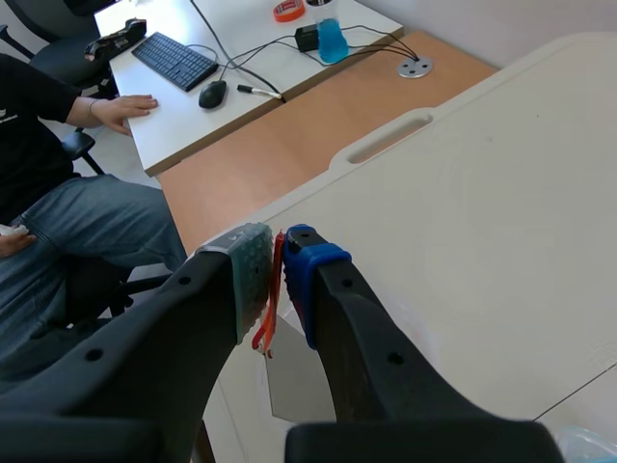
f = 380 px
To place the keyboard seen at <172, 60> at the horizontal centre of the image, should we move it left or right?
right
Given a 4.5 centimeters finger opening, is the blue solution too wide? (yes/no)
yes
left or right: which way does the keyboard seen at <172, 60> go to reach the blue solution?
right
